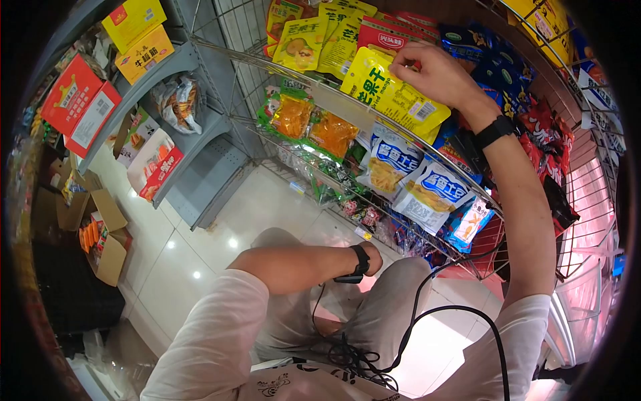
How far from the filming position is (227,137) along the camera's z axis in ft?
3.153

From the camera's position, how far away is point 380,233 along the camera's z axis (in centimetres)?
72.5

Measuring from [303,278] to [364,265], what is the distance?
0.144 metres

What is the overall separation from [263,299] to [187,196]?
2.791 ft

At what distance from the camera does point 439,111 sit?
10.40 inches

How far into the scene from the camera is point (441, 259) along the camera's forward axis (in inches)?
28.57

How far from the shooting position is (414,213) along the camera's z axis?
1.688 ft

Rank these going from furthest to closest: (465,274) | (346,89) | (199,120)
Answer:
1. (465,274)
2. (199,120)
3. (346,89)

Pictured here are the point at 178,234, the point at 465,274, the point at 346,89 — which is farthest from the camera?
the point at 178,234

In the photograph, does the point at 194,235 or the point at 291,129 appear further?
the point at 194,235

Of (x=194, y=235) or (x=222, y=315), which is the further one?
(x=194, y=235)

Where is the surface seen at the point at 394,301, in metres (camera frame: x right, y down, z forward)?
(0.170, 0.221, 0.400)

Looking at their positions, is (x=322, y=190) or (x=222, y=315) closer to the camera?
(x=222, y=315)

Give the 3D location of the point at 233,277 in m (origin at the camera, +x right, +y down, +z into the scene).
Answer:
(-0.123, 0.108, 0.265)

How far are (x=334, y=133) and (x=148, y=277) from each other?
1.270 meters

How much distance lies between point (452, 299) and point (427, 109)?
1.134 m

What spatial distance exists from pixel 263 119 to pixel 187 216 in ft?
1.939

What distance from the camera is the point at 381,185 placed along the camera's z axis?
565mm

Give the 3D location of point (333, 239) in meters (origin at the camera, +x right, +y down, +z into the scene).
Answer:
(0.071, 0.173, 0.967)

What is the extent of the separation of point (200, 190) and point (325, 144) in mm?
667

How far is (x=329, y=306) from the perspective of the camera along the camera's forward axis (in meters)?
0.888

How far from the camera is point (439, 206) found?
479mm

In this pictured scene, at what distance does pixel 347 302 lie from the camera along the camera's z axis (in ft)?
2.931
